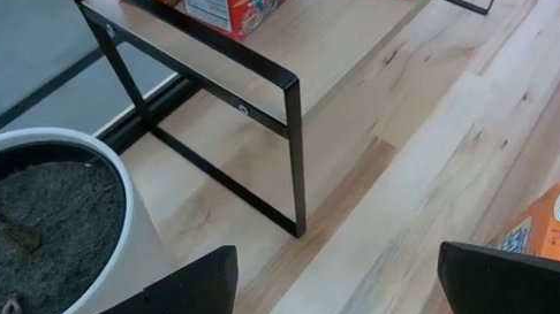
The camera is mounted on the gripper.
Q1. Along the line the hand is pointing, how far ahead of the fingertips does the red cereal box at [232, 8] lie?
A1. 0.148 m

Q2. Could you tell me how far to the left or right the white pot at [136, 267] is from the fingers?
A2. Left 0.100 m

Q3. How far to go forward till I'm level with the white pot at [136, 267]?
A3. 0.080 m

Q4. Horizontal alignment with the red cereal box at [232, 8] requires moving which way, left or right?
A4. Left

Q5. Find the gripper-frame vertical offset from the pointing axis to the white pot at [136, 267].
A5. Down 0.049 m

